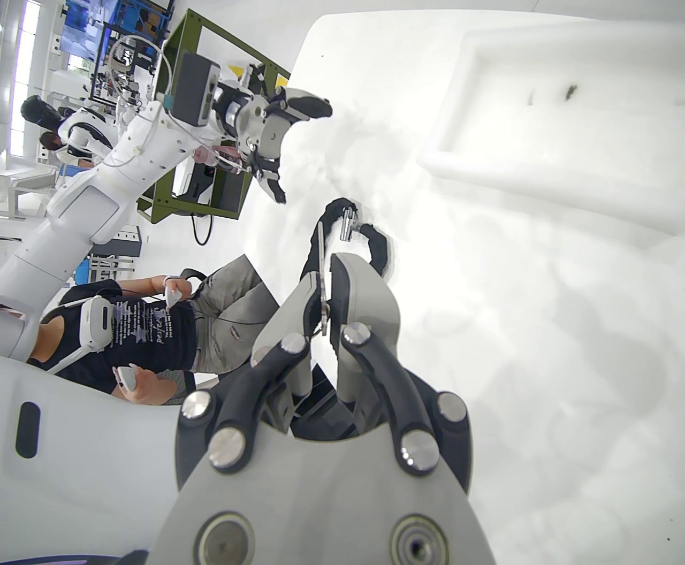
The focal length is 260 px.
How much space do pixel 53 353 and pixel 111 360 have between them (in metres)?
0.14

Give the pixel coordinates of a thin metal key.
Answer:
(320, 250)

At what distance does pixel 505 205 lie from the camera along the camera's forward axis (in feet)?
0.95

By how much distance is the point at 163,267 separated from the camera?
344.6 centimetres

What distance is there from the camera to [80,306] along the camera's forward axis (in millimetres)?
745

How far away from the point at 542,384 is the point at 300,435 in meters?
0.79

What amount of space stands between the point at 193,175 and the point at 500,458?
2.56m

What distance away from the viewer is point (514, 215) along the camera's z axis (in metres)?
0.28

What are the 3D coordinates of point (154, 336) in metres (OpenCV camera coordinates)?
(-0.597, 0.212, 0.840)

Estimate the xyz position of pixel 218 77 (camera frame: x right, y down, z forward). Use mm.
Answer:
(-124, -211, 265)

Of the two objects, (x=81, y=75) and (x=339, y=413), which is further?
(x=81, y=75)

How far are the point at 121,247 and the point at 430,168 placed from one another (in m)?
5.33

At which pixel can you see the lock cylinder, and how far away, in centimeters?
(349, 224), 41.7 centimeters

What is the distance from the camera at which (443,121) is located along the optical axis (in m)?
0.30

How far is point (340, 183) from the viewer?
48.0 cm

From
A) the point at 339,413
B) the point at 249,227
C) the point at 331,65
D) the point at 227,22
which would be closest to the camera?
the point at 331,65

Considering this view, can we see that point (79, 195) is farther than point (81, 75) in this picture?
No

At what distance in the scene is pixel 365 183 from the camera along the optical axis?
43.7 centimetres

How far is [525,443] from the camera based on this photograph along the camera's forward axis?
25.8cm
